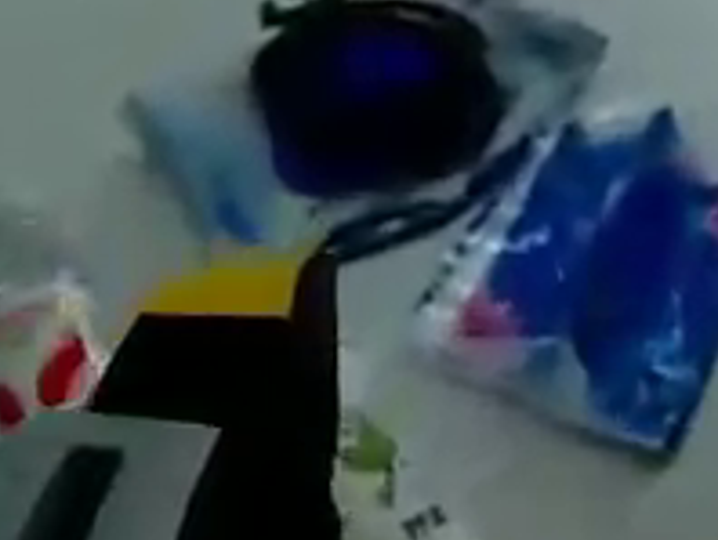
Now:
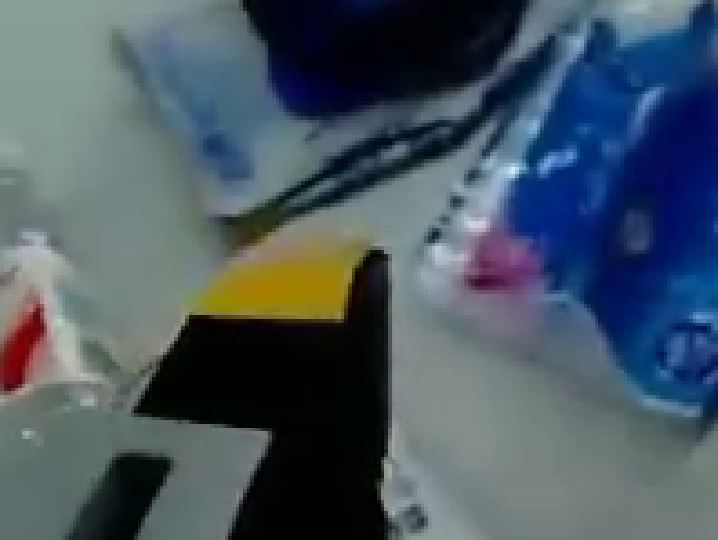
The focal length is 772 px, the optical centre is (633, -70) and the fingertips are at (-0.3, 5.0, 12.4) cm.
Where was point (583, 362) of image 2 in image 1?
[562, 402]
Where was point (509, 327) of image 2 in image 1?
[496, 371]
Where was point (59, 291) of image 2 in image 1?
[90, 323]
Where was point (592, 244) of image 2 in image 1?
[568, 306]
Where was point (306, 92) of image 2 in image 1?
[307, 173]
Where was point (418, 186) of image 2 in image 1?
[411, 256]
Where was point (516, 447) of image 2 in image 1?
[504, 472]
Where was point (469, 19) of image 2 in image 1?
[455, 119]
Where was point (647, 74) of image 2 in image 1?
[611, 169]
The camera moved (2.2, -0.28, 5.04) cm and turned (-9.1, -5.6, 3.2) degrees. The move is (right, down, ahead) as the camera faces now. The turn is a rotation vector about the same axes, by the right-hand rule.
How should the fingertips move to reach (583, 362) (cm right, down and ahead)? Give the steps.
In image 1: (562, 402)
Lens distortion: too large to triangulate
Depth by eye ≈ 19.6 cm
Right of the camera ≈ -1.4 cm
Down from the camera ≈ 12.4 cm
From the fingertips = (right, down, depth) − fingertips = (-1.4, 12.4, 19.6) − (-0.3, 5.0, 12.4) = (-1.1, 7.4, 7.2) cm
Between the fingers? no
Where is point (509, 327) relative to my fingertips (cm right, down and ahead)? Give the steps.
In image 1: (496, 371)
Lens distortion: too large to triangulate
Depth by eye ≈ 21.0 cm
Right of the camera ≈ -3.8 cm
Down from the camera ≈ 12.1 cm
From the fingertips = (right, down, depth) − fingertips = (-3.8, 12.1, 21.0) − (-0.3, 5.0, 12.4) = (-3.5, 7.1, 8.6) cm
Between the fingers? no
